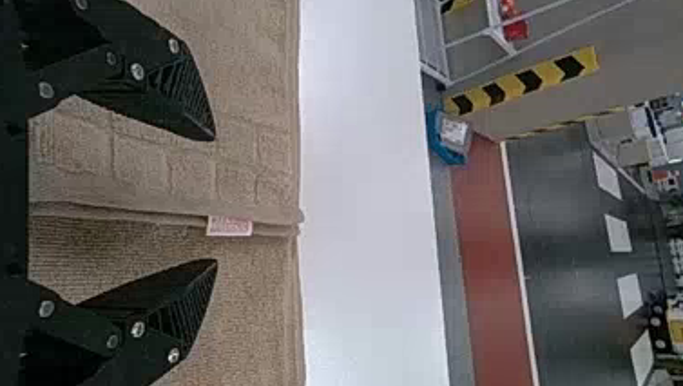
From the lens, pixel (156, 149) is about 21.1 centimetres away.
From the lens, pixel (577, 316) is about 366.0 centimetres away.
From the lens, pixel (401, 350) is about 35.5 centimetres away.
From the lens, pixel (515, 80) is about 203.9 centimetres away.
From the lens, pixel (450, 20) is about 235.0 centimetres away.
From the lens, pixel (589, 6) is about 180.5 centimetres away.
